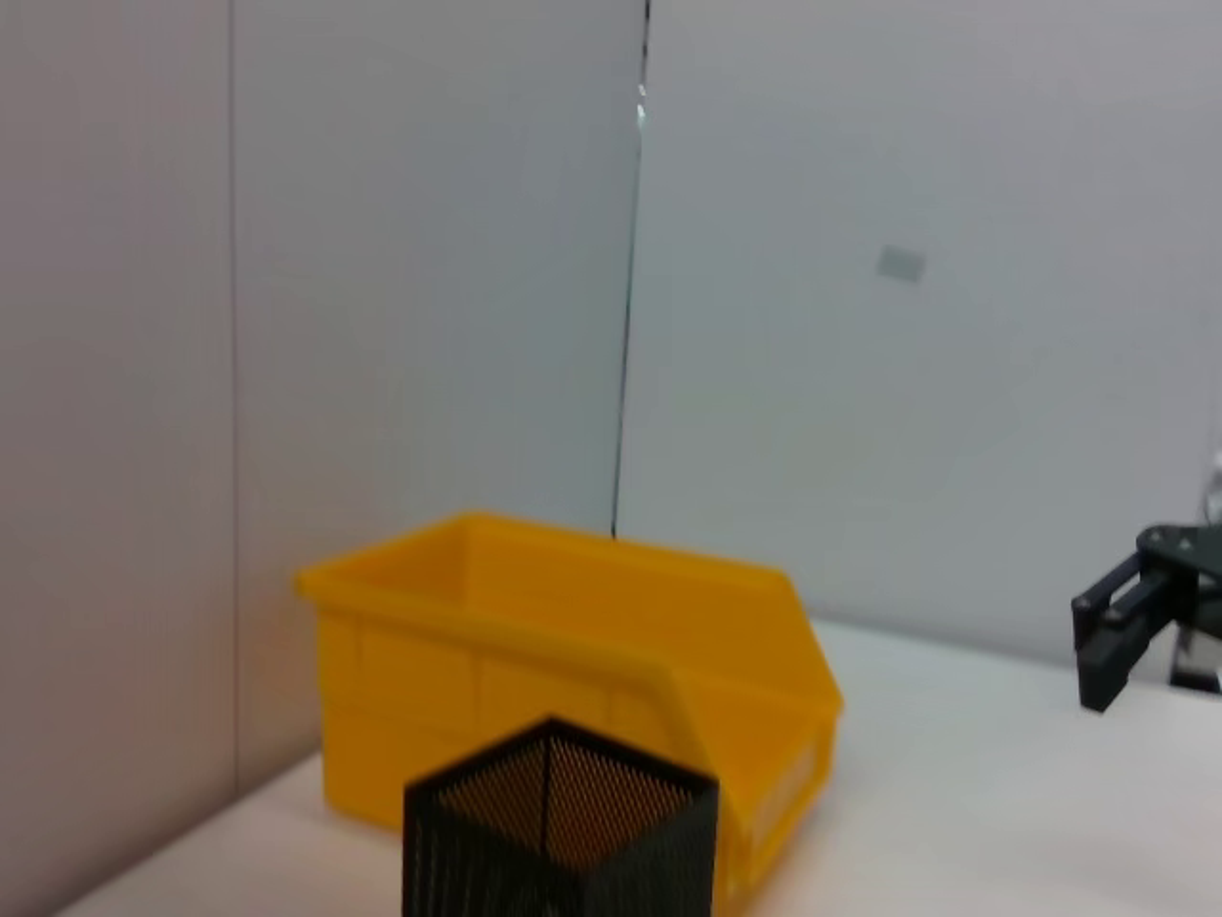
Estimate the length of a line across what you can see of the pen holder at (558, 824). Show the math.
True size: about 9.6 cm
Edge pixels: (403, 817), (716, 817)
Apparent size = 716 - 403 = 313 px
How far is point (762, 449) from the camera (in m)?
0.861
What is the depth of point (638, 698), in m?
0.447
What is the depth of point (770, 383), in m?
0.851
